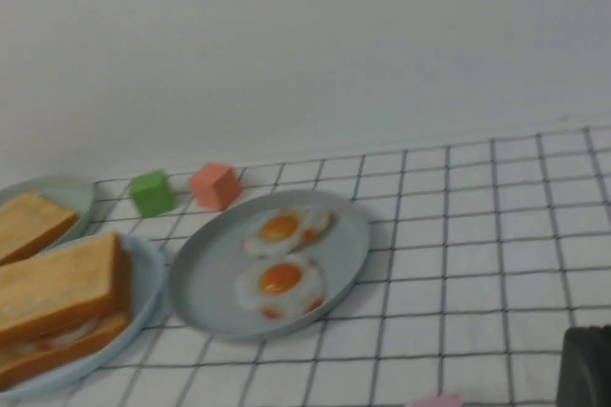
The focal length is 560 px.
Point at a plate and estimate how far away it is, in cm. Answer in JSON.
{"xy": [212, 261], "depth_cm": 53.9}
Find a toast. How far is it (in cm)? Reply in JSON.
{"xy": [25, 225], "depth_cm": 62.0}
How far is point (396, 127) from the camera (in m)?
0.635
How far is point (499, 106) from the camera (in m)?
0.607
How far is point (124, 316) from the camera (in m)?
0.477
